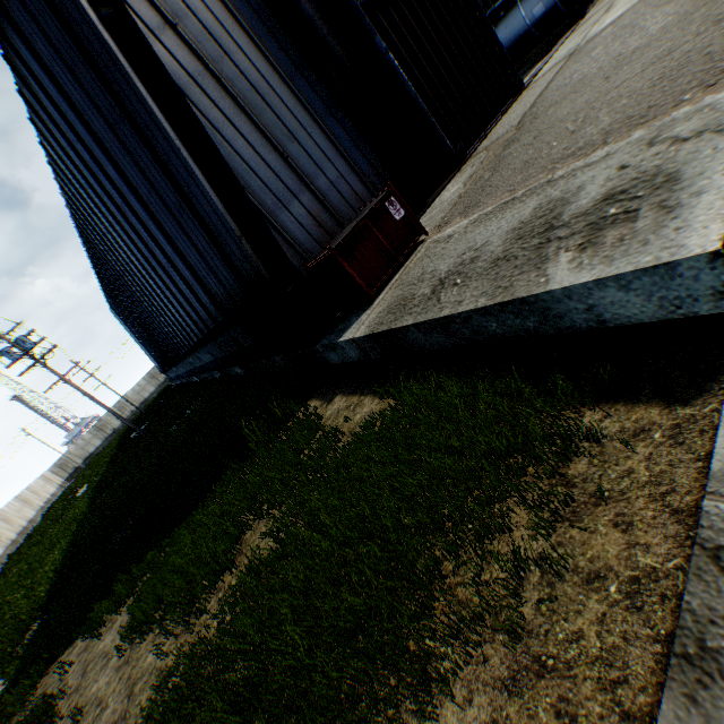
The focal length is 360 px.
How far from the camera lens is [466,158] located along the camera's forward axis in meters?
9.92

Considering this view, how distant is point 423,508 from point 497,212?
435cm

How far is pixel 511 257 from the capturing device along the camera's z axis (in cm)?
396

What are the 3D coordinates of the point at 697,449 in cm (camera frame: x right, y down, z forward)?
(197, 52, 213)

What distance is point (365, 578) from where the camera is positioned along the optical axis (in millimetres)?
2883

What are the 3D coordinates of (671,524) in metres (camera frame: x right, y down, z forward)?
(1.68, 0.88, 1.97)

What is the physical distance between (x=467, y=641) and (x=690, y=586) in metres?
1.20

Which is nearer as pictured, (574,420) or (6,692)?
(574,420)

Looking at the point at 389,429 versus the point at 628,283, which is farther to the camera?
the point at 389,429

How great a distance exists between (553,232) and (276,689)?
4.82 meters

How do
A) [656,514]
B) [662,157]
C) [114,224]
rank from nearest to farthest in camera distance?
[656,514]
[662,157]
[114,224]

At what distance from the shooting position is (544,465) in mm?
2707

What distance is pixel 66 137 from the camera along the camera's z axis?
11188mm

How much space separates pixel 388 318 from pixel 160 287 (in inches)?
513

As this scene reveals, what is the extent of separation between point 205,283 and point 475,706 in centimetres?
1040

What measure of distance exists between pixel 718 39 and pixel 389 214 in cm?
455

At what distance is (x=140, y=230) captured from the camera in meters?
11.7

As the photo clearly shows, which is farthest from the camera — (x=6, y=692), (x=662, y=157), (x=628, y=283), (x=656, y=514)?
(x=6, y=692)

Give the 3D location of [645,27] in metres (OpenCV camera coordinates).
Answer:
(5.43, -6.41, 6.94)

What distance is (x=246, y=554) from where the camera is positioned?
4.41 meters

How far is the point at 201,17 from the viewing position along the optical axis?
6840 millimetres

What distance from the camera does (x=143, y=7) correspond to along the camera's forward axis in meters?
6.34
